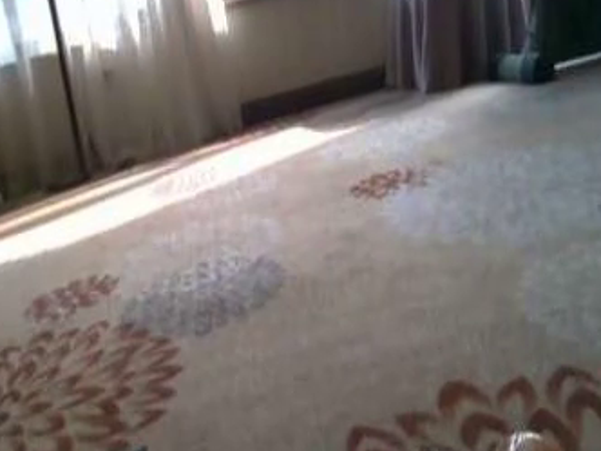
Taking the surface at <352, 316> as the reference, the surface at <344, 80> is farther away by 2.2 m.
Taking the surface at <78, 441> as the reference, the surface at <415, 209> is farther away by 0.5 m.
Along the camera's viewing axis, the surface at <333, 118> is 2.6 m out.
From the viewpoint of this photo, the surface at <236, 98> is 2.9 m away.
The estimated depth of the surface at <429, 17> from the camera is 2.6 m.
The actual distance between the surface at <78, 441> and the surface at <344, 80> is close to 2.5 m.
